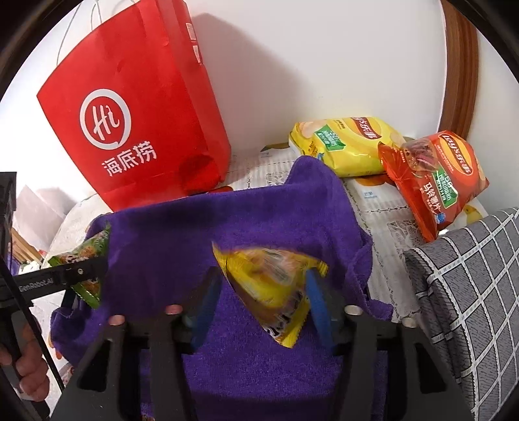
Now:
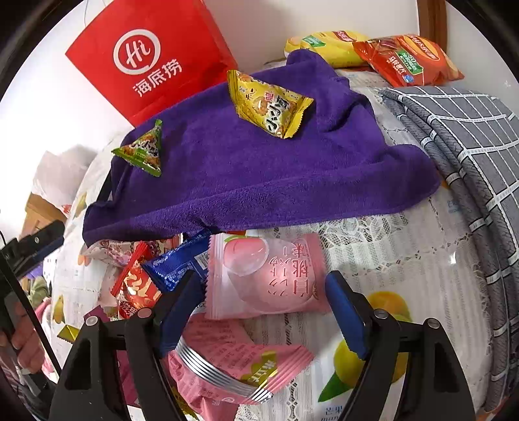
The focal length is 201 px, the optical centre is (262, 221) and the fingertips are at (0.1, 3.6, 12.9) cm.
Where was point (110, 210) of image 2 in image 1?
[74, 321]
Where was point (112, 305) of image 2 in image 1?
out of view
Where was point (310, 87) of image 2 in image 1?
[316, 229]
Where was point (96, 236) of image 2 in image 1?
[64, 349]
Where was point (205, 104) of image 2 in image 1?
[175, 218]
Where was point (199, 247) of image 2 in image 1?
out of view
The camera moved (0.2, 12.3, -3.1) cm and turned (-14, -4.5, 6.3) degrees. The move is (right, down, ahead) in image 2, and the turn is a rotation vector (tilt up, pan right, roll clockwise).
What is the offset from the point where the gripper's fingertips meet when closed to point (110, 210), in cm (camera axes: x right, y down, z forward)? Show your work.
Same point in image 1: (74, 321)
Lens distortion: too large to triangulate
Depth by eye ≈ 21.7 cm
Right of the camera ≈ -21.1 cm
Down from the camera ≈ -1.5 cm
Offset = (right, down, depth) − fingertips = (-21.1, -1.5, 21.7) − (0.1, 3.6, 12.9) = (-21.2, -5.1, 8.8) cm
Would closing now pinch that exact spot? no
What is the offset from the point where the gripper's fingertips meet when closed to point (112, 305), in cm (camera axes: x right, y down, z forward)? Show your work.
Same point in image 1: out of view, so can't triangulate
Depth by eye ≈ 13.6 cm
Right of the camera ≈ -14.2 cm
Down from the camera ≈ 7.9 cm
Offset = (right, down, depth) − fingertips = (-14.2, 7.9, 13.6) − (0.1, 3.6, 12.9) = (-14.3, 4.3, 0.7) cm
Would closing now pinch that exact spot? no
